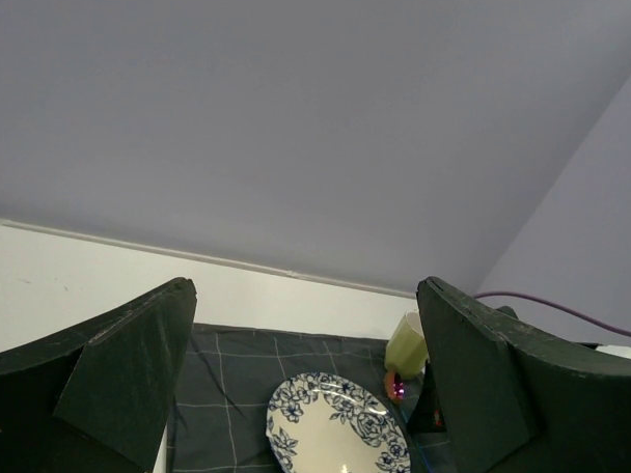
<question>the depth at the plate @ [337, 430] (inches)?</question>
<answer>22.7 inches</answer>
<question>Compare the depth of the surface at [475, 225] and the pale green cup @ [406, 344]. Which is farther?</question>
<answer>The surface at [475, 225]</answer>
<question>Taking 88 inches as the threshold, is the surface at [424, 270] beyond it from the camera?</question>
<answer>Nope</answer>
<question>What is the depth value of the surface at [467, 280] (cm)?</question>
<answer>110.0 centimeters</answer>
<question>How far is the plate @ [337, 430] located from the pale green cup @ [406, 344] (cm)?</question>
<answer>20.0 centimeters</answer>
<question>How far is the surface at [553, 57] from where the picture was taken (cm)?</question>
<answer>80.0 centimeters</answer>
